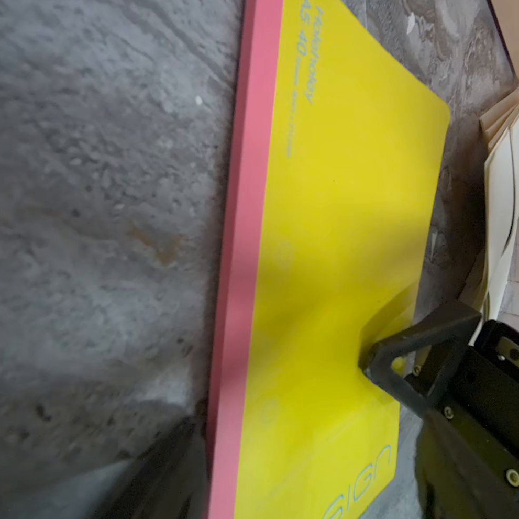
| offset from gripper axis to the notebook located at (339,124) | 0.01 m to the right, 0.06 m up |
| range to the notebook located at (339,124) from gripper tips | 0.09 m |
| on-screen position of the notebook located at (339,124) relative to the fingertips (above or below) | above |
